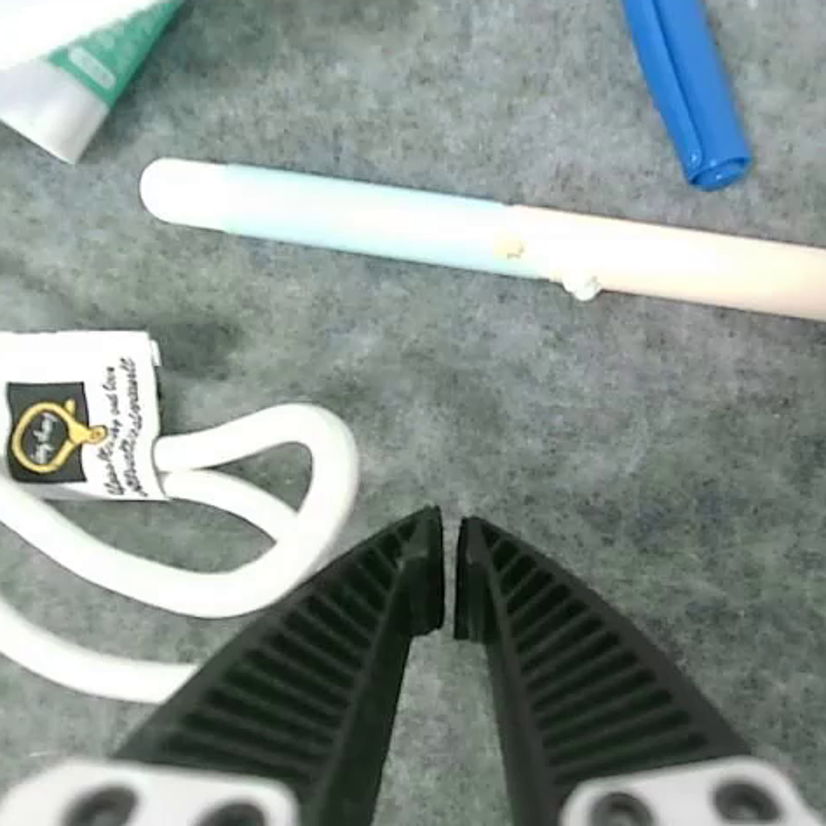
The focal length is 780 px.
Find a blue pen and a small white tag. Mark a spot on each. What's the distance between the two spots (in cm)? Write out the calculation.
Blue pen: at (685, 72), depth: about 14.3 cm
Small white tag: at (72, 394), depth: about 14.6 cm
Difference across the image: about 12.7 cm
Depth difference = 14.6 - 14.3 = 0.3 cm
Straight-line distance = sqrt(difference across the image^2 + depth difference^2) = sqrt(12.7^2 + 0.3^2) = 12.7 cm
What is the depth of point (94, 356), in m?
0.146
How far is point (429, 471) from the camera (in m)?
0.150
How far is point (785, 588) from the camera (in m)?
0.147
